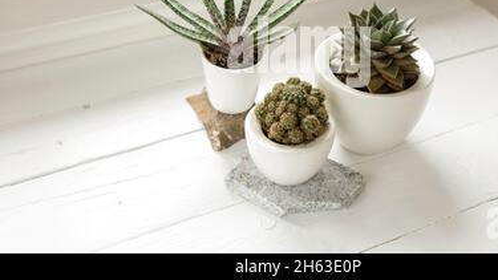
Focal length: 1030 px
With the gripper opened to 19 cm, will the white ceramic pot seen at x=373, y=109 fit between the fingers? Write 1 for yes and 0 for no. 1
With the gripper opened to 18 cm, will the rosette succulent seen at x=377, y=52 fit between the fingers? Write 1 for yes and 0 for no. 1
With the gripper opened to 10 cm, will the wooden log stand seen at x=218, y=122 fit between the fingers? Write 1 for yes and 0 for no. 1
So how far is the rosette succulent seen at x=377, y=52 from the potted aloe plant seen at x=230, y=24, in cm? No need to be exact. The distance is about 17 cm.
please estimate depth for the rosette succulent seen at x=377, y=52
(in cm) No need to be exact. About 107 cm.
